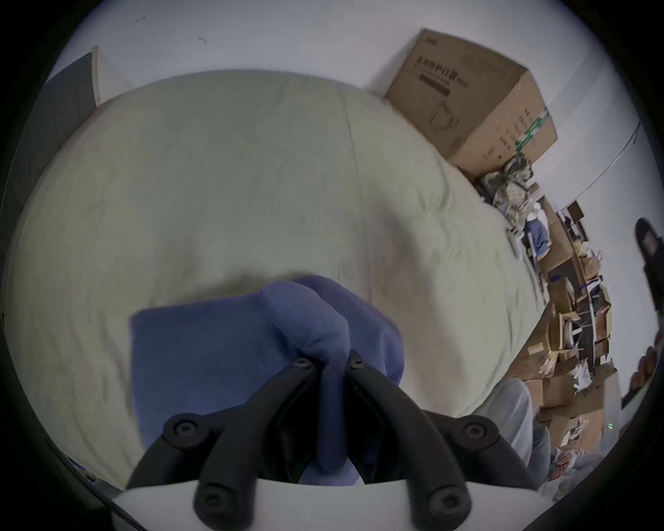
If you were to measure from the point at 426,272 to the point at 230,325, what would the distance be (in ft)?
0.824

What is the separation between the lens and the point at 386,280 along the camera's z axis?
22.9 cm

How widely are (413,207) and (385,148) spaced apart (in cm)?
18.8

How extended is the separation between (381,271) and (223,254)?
7.02 inches

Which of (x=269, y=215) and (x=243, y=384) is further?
(x=269, y=215)

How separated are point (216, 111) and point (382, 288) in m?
0.475

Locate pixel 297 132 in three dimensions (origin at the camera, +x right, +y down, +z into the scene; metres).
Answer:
(-0.067, -0.252, 0.311)

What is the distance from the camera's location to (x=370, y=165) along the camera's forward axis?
33.1 cm

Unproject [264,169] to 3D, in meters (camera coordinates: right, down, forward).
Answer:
(-0.095, -0.135, 0.243)

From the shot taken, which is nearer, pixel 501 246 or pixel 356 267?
pixel 356 267

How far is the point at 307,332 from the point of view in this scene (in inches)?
4.35

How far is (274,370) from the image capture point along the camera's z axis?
0.138 metres

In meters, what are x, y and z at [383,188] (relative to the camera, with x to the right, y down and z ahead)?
(0.088, -0.133, 0.311)

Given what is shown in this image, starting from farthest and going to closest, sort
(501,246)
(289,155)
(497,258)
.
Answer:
1. (501,246)
2. (497,258)
3. (289,155)

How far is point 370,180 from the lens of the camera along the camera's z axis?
30.9cm

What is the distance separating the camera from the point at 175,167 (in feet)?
0.649

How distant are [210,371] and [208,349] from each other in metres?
0.018

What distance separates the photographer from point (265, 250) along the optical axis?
19.5 cm

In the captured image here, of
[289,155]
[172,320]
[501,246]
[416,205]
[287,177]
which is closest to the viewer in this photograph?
[172,320]

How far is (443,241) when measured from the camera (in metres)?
0.309

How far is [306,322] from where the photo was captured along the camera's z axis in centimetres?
11.3

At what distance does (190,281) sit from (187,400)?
4.28 inches

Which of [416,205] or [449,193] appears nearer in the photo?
[416,205]
